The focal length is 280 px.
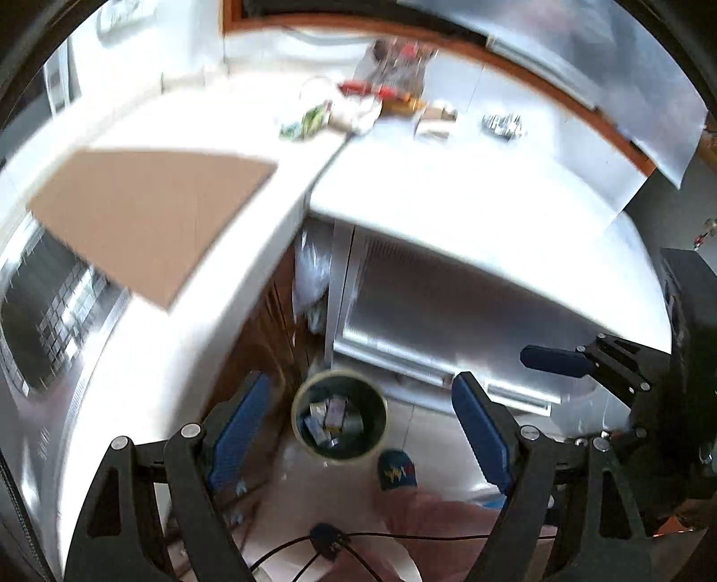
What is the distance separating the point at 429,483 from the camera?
750mm

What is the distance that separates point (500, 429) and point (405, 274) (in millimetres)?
259

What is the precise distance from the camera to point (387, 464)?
2.408 ft

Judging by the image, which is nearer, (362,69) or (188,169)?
(188,169)

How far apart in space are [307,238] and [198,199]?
0.419ft

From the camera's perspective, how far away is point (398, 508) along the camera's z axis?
0.563 metres

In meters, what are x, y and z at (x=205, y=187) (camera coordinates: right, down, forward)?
(-0.134, -0.103, 0.202)

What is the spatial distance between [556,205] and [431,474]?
85.1cm

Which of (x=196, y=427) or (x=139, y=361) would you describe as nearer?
(x=196, y=427)

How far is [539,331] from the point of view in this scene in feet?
1.002

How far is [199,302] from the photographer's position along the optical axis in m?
0.162

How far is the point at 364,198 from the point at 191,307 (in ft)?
0.550

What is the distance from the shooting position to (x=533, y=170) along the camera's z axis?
337 mm

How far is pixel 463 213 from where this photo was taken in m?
0.244

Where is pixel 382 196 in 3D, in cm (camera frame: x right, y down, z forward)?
(2.3, -9.7, 23.7)

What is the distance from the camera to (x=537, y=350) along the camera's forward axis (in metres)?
0.167

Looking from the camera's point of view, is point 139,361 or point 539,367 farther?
point 539,367

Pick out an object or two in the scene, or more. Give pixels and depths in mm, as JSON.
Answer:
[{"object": "white countertop", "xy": [448, 197], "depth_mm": 252}]
